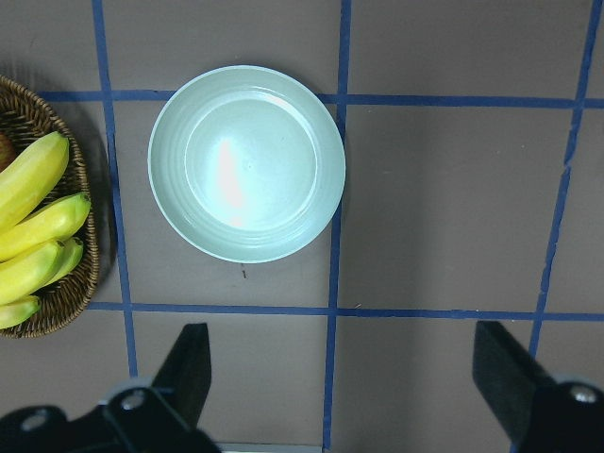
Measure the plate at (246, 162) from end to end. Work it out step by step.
Actual size ≈ 19.9 cm
Edges: (246, 66), (246, 262)
Apparent size = 262 − 66 = 196 px
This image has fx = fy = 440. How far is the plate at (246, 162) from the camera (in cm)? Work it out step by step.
Distance = focal length × actual size ÷ apparent size = 440 × 19.9 ÷ 196 = 44.7 cm
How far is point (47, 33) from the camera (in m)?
0.44
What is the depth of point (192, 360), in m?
0.12
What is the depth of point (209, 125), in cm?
45.1
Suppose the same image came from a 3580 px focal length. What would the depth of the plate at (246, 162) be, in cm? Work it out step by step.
Distance = focal length × actual size ÷ apparent size = 3580 × 19.9 ÷ 196 = 363.5 cm
